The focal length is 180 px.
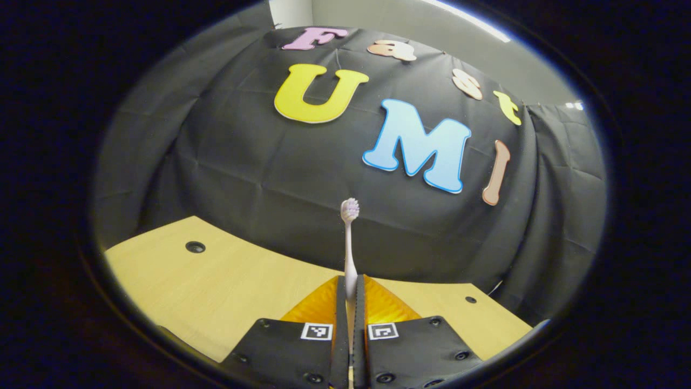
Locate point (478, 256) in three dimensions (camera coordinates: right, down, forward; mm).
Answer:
(600, 292, 585)

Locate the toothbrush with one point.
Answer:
(350, 243)

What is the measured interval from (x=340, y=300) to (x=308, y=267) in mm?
442

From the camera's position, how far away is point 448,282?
0.63 m

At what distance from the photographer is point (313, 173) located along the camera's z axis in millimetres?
532

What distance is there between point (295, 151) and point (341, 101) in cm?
25.0

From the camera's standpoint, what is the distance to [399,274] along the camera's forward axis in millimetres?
604

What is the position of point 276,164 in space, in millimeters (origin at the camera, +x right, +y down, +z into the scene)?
(-229, -134, 518)

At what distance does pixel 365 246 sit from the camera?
57.4 centimetres

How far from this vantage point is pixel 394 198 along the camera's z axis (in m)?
0.55

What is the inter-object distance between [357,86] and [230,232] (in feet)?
2.54

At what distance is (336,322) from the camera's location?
0.220 ft

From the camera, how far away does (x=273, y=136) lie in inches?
19.66

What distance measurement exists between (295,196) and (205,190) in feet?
1.27

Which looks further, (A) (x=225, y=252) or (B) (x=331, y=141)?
(B) (x=331, y=141)

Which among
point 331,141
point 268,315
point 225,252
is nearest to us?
point 268,315

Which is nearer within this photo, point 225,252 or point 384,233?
point 225,252

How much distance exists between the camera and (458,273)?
0.61m
